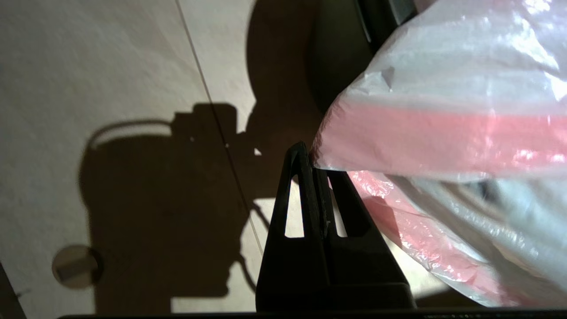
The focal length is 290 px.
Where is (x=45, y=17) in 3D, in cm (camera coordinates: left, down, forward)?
(25.9, -15.8, 31.5)

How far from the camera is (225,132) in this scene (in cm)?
35.4

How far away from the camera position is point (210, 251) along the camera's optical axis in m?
0.364

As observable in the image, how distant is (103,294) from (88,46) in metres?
0.297

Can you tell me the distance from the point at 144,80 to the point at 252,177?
171 mm

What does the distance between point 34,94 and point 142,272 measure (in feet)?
0.795

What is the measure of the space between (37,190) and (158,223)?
0.468 ft

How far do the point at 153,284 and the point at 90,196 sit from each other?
0.436 feet

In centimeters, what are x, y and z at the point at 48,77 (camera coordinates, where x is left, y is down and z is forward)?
(26.6, -9.6, 32.7)

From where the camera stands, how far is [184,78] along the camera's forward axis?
343mm

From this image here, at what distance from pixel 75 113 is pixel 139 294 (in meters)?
0.232

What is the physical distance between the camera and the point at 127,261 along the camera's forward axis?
0.356m

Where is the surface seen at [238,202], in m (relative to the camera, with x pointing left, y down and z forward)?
(0.056, 0.050, 0.362)

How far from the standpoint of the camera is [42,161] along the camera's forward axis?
337mm

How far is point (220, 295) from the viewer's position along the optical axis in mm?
370

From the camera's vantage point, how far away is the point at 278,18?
1.129 ft

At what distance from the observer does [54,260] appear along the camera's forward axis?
0.347m

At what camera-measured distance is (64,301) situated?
351mm
